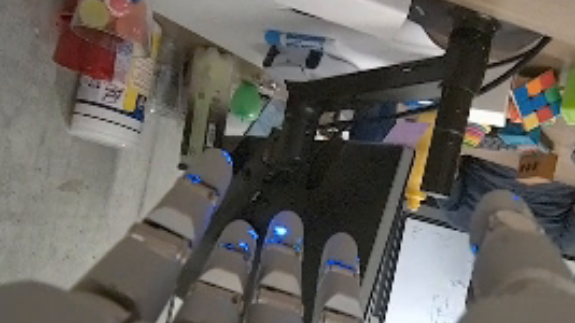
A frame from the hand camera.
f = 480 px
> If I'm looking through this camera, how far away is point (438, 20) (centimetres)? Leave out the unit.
55.4
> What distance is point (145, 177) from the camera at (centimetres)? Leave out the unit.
140.7
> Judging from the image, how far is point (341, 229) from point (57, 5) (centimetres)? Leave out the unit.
50.8
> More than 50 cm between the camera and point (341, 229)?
Yes.
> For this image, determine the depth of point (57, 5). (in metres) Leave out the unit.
0.800
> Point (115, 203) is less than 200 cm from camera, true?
Yes.
